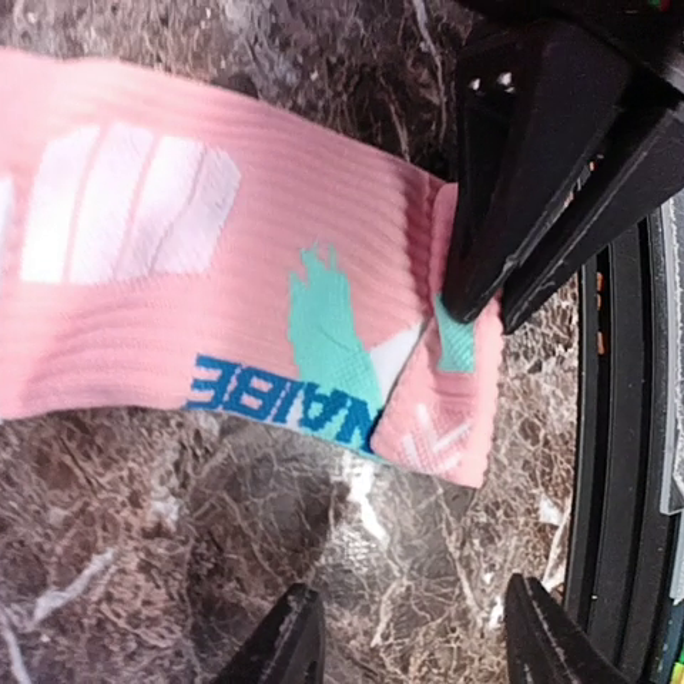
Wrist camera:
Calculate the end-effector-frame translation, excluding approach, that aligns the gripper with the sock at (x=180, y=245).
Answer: About 55 mm left and 65 mm up.
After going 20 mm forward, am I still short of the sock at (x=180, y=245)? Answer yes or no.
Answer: yes
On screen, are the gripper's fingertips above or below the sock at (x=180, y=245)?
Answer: The gripper's fingertips appear below the sock at (x=180, y=245) in the camera image.
